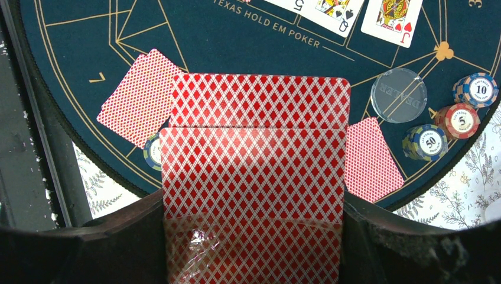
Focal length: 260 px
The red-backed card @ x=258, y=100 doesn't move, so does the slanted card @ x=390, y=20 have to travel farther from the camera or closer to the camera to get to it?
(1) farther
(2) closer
(2) closer
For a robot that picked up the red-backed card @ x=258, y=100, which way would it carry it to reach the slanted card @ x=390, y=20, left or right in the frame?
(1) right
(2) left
(1) right
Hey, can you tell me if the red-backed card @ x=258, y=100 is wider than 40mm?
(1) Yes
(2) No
(2) No
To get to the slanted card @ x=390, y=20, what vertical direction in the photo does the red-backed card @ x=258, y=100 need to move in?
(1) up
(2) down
(1) up
